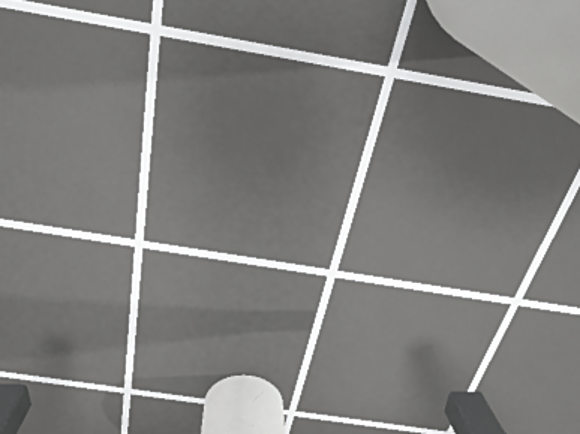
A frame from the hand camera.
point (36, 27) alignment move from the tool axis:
left: 0.049 m, then up: 0.083 m
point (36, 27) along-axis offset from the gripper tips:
0.037 m
